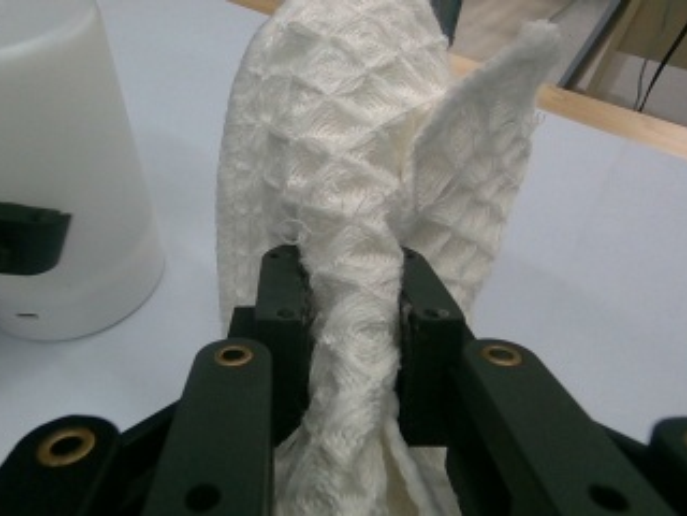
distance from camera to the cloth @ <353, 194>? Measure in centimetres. 9.4cm.
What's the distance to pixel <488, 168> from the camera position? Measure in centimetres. 12.1cm.
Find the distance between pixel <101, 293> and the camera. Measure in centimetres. 19.0cm.
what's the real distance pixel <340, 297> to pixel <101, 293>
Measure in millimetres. 145mm.
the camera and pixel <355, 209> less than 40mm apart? No.
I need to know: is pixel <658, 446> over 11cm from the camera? No.
